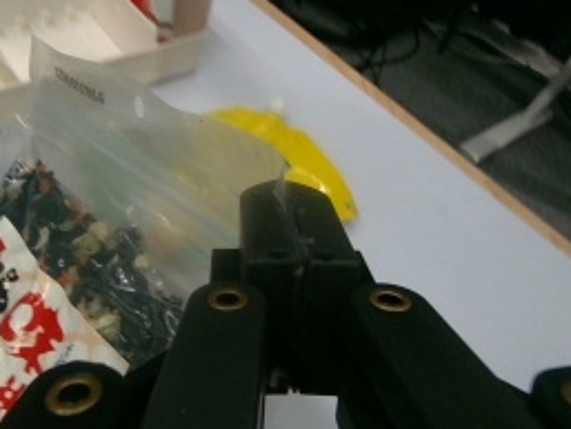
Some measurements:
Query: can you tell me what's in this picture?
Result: a black gripper is closed near a clear zip bag of dried bits on a white table, with a red and white packet, a yellow object and a pale container around it.
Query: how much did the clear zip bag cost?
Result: i can't tell the price of the bag from a photo.
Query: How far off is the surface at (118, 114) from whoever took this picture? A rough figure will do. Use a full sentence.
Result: The range from the camera to the surface at (118, 114) is 7 inches.
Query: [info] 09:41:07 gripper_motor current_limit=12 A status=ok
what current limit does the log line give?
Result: it gives a current limit of 12 A.
